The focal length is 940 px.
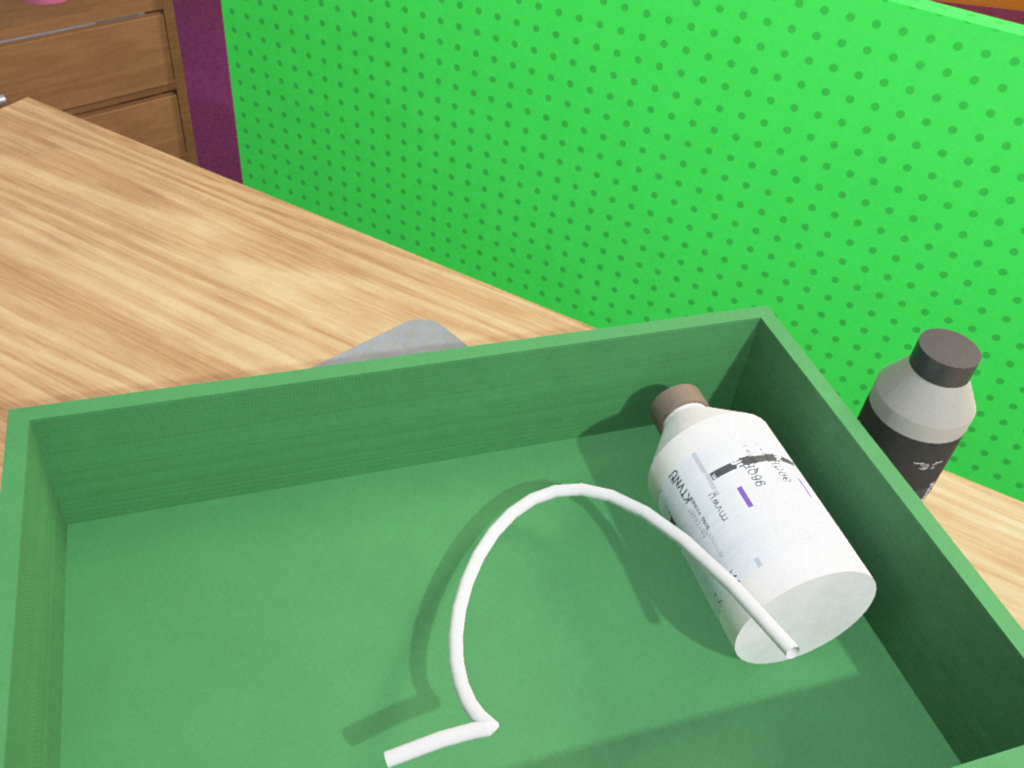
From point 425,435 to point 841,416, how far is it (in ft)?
0.68

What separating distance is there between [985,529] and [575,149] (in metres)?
0.47

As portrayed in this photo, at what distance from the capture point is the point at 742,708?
0.42 meters

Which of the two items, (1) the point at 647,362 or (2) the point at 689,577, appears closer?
(2) the point at 689,577

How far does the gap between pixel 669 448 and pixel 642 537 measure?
0.180 feet

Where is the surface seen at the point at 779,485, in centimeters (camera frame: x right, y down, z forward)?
(12.1, 4.6, 42.7)

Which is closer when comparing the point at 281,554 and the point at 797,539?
the point at 797,539

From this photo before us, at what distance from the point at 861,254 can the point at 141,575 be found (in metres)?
0.58

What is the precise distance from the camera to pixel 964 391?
0.46 m

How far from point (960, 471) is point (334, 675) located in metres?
0.63

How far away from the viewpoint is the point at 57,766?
370mm

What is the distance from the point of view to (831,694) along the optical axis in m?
0.43

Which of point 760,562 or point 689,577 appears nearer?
point 760,562

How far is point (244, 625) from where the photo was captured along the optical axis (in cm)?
42.8

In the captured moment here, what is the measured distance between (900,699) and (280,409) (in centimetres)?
31.6

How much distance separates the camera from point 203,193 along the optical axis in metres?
0.69

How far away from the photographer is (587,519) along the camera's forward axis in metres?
0.49

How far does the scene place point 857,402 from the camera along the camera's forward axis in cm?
83.7

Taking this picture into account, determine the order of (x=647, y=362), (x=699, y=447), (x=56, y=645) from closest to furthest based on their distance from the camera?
(x=56, y=645)
(x=699, y=447)
(x=647, y=362)

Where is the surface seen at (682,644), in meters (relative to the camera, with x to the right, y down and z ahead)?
(0.079, 0.121, 0.440)

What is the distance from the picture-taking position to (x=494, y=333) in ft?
1.97

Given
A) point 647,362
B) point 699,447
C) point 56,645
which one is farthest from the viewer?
point 647,362

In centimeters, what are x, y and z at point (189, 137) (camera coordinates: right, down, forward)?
(-44.0, -33.7, 129.0)
